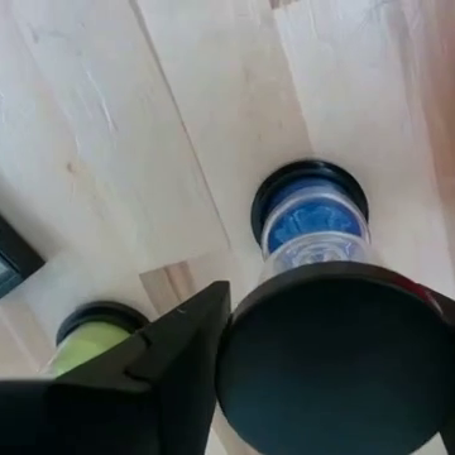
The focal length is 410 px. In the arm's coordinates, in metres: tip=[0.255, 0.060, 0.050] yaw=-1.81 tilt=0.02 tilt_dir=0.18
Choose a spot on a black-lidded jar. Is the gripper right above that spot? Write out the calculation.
Black-lidded jar: pixel (335, 367)
Spot straight below the gripper: (319, 300)
Gap right in the picture ≈ 0.000 m
Gap up in the picture ≈ 0.007 m (as if seen from straight overhead; perspective puts the point's pixel below the landing spot)
Picture right, in the arm's axes = (cos(yaw), sin(yaw)) = (cos(-1.81), sin(-1.81)) = (-0.237, -0.972)
Picture up, in the arm's axes = (-sin(yaw), cos(yaw)) = (0.972, -0.237)
Move = gap right × picture right + gap up × picture up = 0.000 × (-0.237, -0.972) + 0.007 × (0.972, -0.237) = (0.007, -0.002) m
Target = tip + move = (0.255, 0.060) + (0.007, -0.002) = (0.262, 0.058) m
Length of the move = √(0.007² + (-0.002)²) = 0.007 m
Lined up (within 0.02 m)? 0.007 < 0.02, so yes
